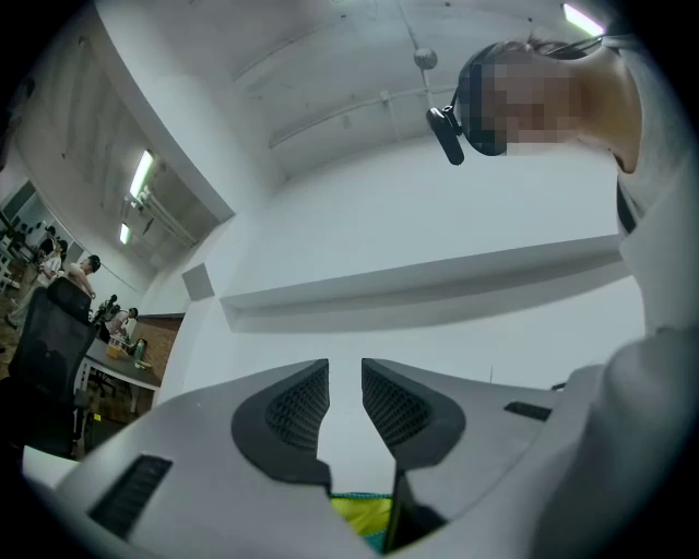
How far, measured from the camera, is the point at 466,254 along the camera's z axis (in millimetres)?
451

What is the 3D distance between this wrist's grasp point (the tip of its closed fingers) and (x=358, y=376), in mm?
497

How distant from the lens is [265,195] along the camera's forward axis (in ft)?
4.69

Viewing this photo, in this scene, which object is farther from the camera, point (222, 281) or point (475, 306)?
point (222, 281)

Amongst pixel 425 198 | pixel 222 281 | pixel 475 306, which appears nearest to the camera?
pixel 475 306

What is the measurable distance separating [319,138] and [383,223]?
4.986 feet

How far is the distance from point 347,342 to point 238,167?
5.300 ft

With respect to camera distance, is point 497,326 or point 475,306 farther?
point 475,306

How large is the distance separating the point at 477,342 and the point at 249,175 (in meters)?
1.93

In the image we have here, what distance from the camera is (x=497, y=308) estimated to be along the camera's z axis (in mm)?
461

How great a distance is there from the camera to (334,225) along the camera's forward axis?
79.5 centimetres

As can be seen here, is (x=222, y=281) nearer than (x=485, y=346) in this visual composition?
No

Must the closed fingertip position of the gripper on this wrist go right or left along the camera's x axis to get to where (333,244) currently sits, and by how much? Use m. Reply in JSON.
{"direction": "left", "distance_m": 0.073}

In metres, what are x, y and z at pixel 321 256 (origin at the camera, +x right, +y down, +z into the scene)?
(-0.114, -0.098, 0.688)

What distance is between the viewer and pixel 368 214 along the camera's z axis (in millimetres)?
752

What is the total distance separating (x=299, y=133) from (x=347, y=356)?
204.7 centimetres

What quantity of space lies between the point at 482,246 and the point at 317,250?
636mm

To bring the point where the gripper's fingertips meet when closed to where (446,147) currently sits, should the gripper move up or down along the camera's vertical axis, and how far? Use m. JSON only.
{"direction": "up", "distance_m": 0.265}

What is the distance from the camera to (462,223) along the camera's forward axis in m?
0.53

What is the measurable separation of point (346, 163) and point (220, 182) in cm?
111.8

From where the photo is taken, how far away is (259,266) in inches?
32.55

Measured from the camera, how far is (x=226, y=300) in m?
0.83

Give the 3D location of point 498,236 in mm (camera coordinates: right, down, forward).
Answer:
(515, -148, 444)

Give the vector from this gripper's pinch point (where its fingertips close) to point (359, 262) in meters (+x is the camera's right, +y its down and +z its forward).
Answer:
(0.032, -0.113, 0.477)

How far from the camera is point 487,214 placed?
51.3 cm

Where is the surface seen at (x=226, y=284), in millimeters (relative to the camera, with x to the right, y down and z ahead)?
(-746, 32, 877)

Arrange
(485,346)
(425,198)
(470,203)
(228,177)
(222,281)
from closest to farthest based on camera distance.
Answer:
(485,346), (470,203), (425,198), (222,281), (228,177)
